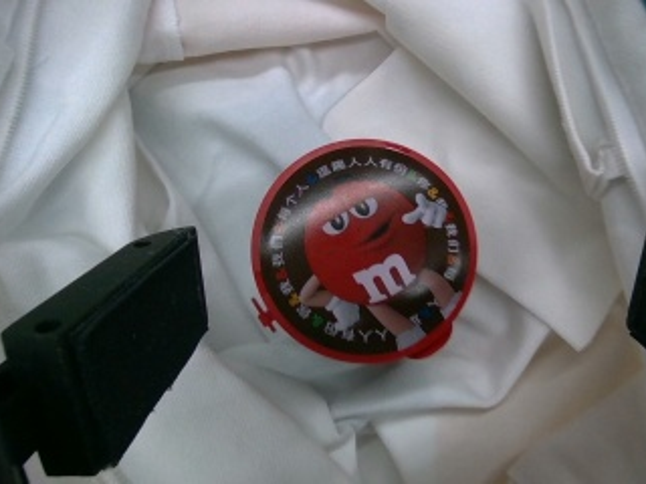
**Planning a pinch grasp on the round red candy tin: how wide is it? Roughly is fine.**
~6 centimeters

